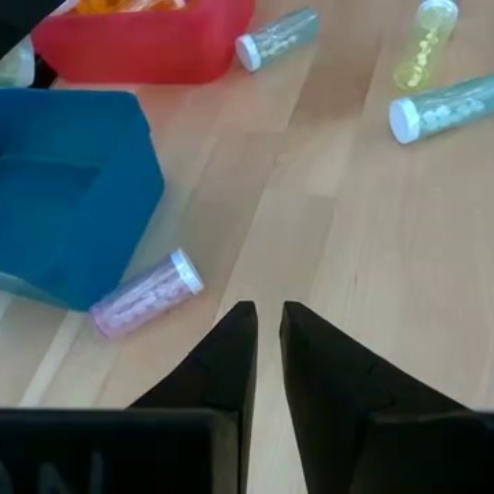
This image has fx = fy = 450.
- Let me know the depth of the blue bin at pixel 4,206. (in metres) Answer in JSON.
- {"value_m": 0.337}
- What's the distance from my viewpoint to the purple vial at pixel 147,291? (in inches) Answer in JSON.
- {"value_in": 9.6}
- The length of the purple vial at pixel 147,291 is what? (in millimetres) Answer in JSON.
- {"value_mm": 64}
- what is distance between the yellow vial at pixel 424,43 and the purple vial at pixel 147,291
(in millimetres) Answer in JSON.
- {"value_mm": 266}
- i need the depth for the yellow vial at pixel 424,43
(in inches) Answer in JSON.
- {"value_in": 12.6}
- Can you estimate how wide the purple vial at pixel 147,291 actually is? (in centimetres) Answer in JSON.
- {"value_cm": 2.4}
